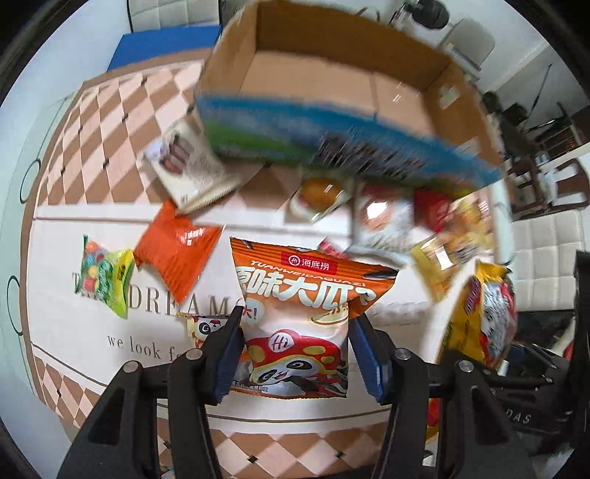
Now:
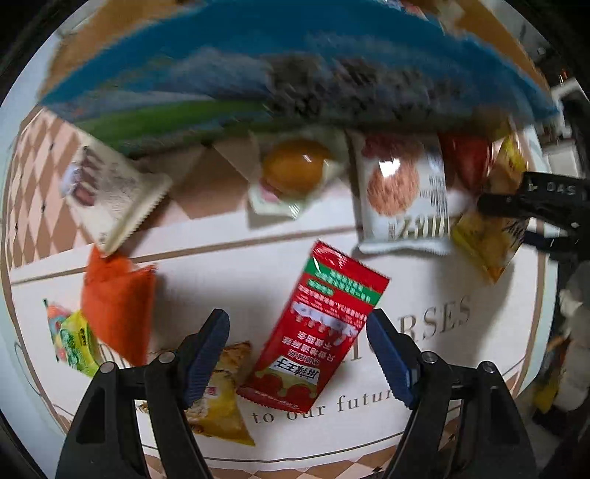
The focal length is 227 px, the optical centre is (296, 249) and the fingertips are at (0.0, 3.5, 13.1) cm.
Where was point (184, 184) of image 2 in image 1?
[247, 184]
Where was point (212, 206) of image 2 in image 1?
[264, 203]
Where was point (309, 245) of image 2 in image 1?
[319, 240]
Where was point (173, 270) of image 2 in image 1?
[224, 237]
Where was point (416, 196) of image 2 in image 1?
[389, 223]
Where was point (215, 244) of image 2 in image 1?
[258, 227]
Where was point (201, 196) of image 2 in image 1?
[257, 194]
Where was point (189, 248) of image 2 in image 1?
[240, 225]
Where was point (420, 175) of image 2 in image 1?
[395, 212]
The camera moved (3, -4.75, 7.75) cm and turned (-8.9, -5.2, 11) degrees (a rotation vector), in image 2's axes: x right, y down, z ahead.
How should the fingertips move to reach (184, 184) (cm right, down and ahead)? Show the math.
In image 1: (247, 184)
Lens distortion: too large to triangulate
Depth by eye: about 13.6 cm
Right of the camera: about -7.6 cm
Down from the camera: about -4.5 cm
From the fingertips = (right, down, depth) - fingertips = (-7.6, -4.5, 13.6) - (0.0, 3.5, 13.1) = (-7.6, -8.0, 0.5) cm
Would closing now pinch that exact spot? no
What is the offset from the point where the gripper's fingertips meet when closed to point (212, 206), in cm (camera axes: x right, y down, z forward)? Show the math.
In image 1: (264, 203)
Lens distortion: small
Without the rotation = (264, 203) rotated by (8.9, 5.2, -11) degrees = (272, 171)
Shift in x = 272 - 212 = 60 px
Pixels from centre = 272 - 296 = -24 px
Depth = (focal length * move right - pixels from centre * move ahead) / shift = (227 * 3 - (-24) * 7.75) / 60 = (681 - (-186)) / 60 = 867 / 60 = 14.4 cm
Right of the camera: about -5.6 cm
Down from the camera: about -2.9 cm
From the fingertips = (right, down, depth) - fingertips = (-5.6, -2.9, 14.4) - (0.0, 3.5, 13.1) = (-5.6, -6.4, 1.3) cm
Would closing now pinch that exact spot? no
